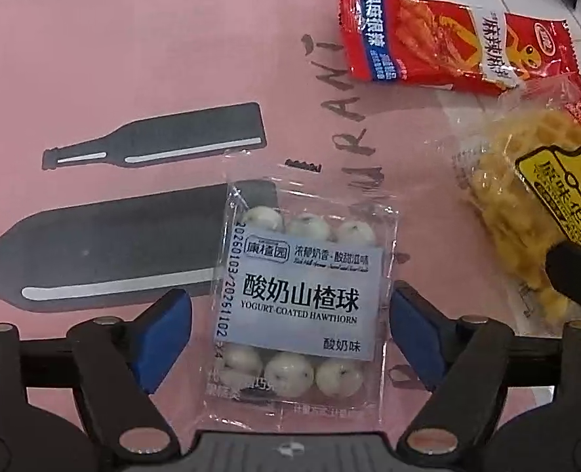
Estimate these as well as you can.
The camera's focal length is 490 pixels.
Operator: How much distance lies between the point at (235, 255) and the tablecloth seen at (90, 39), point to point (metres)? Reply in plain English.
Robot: A straight line from the point at (235, 255) to the tablecloth seen at (90, 39) would be 0.153 m long.
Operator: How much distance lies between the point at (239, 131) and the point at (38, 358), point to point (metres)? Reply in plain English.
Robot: A straight line from the point at (239, 131) to the point at (38, 358) would be 0.140 m long.
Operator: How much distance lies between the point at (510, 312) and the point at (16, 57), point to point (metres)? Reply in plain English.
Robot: A straight line from the point at (510, 312) to the point at (16, 57) would be 0.265 m long.
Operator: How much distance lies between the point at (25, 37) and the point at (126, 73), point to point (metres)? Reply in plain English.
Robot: A straight line from the point at (25, 37) to the point at (126, 73) would be 0.072 m long.
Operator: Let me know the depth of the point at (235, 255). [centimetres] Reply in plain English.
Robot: The distance from the camera to the point at (235, 255) is 14.9 cm.
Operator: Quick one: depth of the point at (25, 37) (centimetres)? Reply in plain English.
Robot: Looking through the camera, the point at (25, 37) is about 22.0 cm away.
